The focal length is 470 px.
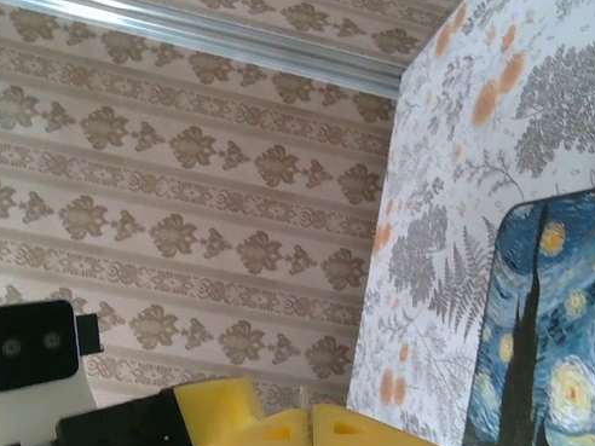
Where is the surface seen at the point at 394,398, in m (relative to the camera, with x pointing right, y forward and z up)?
(0.100, 0.476, -0.181)

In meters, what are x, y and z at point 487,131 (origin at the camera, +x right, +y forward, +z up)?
(0.162, 0.403, 0.078)

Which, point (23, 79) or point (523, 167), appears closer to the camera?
point (523, 167)

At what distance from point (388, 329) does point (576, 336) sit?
0.402m

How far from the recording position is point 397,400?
0.471 meters

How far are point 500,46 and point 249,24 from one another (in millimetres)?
441

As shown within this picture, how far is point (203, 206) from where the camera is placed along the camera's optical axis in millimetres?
744

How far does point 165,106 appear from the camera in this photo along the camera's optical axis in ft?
2.474

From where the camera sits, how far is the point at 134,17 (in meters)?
0.745

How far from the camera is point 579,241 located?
6.15 inches

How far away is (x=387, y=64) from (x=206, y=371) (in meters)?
0.564

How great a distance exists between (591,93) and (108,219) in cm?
64.4

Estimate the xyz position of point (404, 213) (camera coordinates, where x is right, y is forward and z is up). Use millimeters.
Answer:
(130, 574, 11)

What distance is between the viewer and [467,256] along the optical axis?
391mm

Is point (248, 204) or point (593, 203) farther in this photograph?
point (248, 204)

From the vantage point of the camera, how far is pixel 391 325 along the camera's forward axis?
0.534 metres

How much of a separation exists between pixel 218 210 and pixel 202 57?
0.249 meters

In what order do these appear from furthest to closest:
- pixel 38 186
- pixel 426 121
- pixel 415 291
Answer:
pixel 38 186, pixel 426 121, pixel 415 291

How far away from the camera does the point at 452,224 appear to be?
1.414 ft

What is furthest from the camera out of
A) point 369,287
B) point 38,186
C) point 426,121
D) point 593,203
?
point 38,186

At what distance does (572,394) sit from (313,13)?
65.1 centimetres

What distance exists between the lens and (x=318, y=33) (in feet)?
2.404

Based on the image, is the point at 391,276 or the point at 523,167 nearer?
the point at 523,167
